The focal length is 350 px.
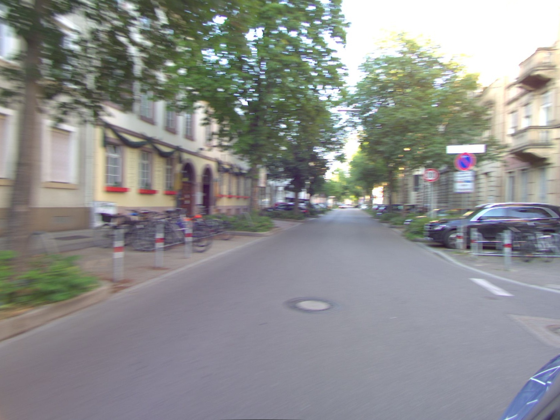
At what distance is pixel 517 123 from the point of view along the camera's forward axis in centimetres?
2163

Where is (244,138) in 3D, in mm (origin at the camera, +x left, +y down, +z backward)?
(1645, -3088, -15566)

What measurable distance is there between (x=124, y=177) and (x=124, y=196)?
0.86 m

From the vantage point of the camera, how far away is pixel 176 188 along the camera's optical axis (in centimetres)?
2070

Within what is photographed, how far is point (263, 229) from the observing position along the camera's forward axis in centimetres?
1614

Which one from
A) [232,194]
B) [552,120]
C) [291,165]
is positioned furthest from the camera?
[232,194]

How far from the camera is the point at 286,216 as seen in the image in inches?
1138

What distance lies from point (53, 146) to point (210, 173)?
48.0 feet

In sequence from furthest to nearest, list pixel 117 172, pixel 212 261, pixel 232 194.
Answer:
1. pixel 232 194
2. pixel 117 172
3. pixel 212 261

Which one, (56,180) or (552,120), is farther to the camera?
(552,120)

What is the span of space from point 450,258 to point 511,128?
52.6ft

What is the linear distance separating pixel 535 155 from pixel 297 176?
52.0 ft

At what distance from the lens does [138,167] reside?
1695cm

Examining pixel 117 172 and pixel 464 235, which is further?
pixel 117 172

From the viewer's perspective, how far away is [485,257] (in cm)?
1038

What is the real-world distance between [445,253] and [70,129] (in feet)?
45.4

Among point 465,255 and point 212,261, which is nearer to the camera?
point 212,261

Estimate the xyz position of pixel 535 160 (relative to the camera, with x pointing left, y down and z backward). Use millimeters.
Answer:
(-13135, -2447, -18609)

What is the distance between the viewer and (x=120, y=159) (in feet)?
51.6

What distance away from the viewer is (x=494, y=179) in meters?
24.1

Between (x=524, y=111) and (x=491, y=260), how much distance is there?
48.8 ft

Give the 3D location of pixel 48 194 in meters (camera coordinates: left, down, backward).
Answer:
(8.13, -0.53, -11.77)

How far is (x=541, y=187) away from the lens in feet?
60.4
